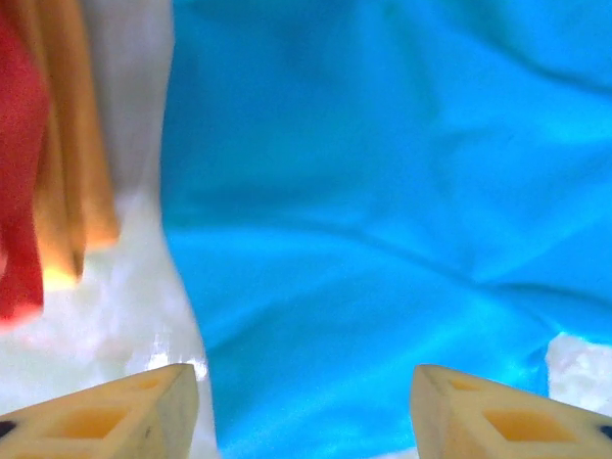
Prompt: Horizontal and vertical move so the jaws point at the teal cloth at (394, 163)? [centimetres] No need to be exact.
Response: Right 3 centimetres, up 2 centimetres

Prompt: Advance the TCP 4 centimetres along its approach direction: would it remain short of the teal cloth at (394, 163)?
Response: Yes

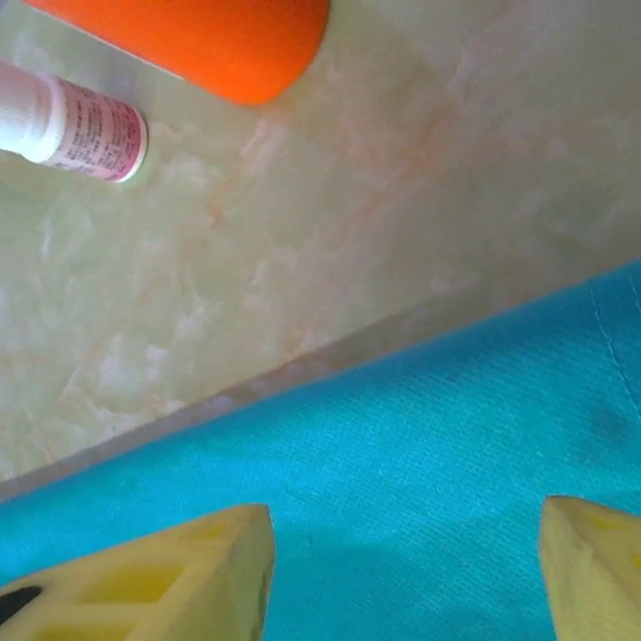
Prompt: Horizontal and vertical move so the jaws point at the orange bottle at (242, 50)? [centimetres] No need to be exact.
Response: Left 4 centimetres, up 8 centimetres

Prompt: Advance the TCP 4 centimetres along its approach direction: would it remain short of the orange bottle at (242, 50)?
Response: Yes

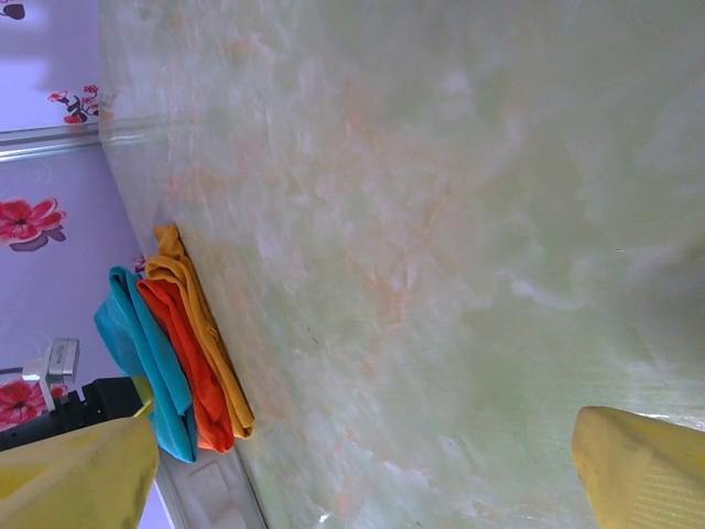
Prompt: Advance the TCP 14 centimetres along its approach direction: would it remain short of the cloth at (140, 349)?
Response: Yes

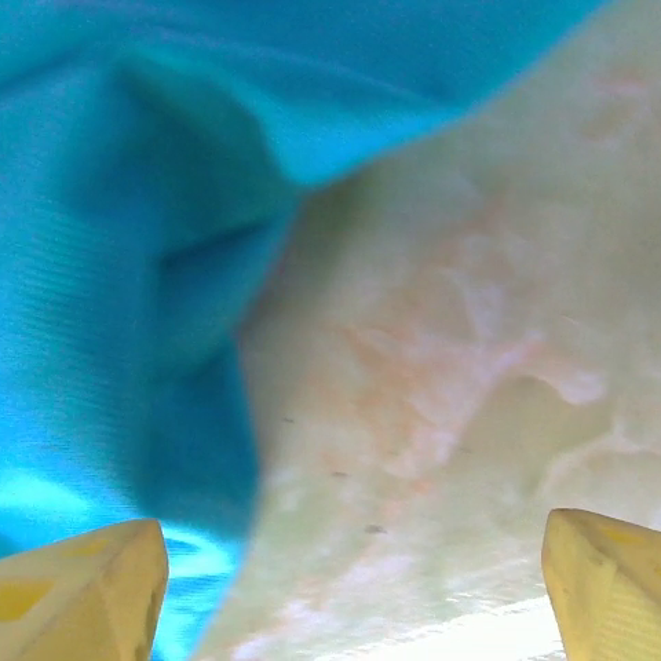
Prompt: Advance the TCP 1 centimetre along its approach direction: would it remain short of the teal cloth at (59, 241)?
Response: Yes

